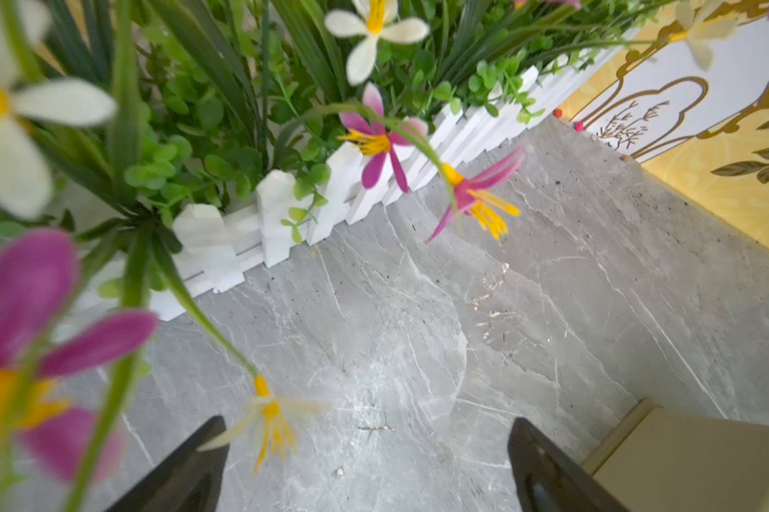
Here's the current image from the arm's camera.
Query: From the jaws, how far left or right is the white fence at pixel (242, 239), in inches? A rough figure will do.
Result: left: 3 in
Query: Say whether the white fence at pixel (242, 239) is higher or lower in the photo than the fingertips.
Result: higher
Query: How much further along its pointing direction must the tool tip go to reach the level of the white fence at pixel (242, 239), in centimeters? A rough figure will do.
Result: about 10 cm
